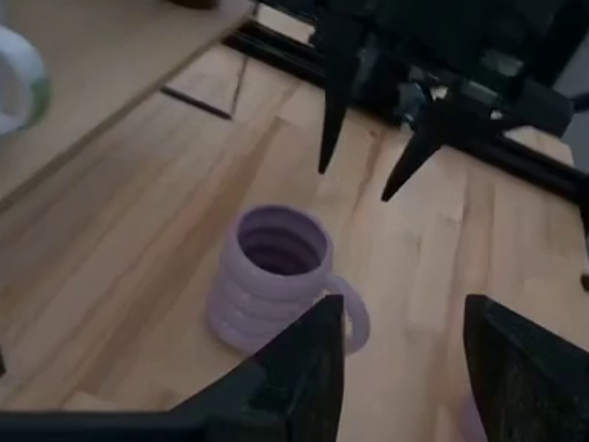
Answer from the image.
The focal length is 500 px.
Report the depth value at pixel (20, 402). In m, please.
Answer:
Somewhere near 0.362 m.
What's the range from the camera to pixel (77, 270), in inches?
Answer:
Roughly 17.5 in.
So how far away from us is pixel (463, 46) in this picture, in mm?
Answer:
It's 221 mm away.
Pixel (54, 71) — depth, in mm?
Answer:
Depth: 383 mm.
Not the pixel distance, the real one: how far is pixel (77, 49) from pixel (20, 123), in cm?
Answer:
Close to 16.0 cm.
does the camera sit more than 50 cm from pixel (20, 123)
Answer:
No
